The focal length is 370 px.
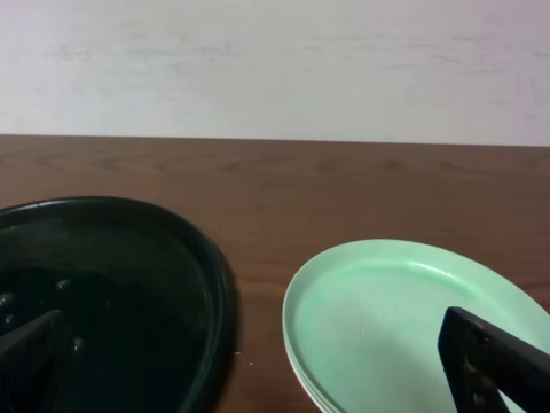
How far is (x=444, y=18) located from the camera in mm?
495

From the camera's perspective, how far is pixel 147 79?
0.568 m

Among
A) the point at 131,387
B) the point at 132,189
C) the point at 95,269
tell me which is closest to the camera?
the point at 131,387

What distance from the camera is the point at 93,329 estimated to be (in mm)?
283

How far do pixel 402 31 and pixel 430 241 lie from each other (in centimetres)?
29.5

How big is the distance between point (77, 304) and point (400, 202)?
354 millimetres

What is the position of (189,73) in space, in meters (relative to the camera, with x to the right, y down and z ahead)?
(-0.131, -0.202, 0.558)

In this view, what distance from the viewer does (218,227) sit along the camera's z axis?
402 millimetres

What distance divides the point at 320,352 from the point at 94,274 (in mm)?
215

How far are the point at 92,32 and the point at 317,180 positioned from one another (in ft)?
1.324

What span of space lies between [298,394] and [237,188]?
27.6 centimetres

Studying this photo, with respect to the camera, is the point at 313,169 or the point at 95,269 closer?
the point at 95,269

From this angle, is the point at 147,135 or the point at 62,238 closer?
the point at 62,238

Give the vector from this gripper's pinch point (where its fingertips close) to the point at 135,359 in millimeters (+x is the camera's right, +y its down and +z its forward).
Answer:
(-94, 77, 168)

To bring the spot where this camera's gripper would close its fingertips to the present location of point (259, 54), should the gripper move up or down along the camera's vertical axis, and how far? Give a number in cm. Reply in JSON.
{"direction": "up", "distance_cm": 25.4}

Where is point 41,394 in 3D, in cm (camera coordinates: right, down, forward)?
(-5.3, 4.3, 8.1)

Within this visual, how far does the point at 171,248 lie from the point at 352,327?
187 millimetres

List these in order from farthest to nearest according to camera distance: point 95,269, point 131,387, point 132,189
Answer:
1. point 132,189
2. point 95,269
3. point 131,387

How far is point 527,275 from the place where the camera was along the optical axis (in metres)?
0.344

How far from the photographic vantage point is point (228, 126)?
59.9 cm

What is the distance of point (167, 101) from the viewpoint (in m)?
0.584

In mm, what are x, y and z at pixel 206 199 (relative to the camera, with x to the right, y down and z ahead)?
(-84, -9, 452)

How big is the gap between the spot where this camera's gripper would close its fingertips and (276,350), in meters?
0.195

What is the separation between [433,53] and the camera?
1.700 ft

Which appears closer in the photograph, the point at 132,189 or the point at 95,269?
the point at 95,269

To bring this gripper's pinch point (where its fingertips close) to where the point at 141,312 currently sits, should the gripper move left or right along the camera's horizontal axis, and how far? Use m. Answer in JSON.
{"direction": "left", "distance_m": 0.103}

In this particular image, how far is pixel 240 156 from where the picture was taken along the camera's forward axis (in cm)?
54.9
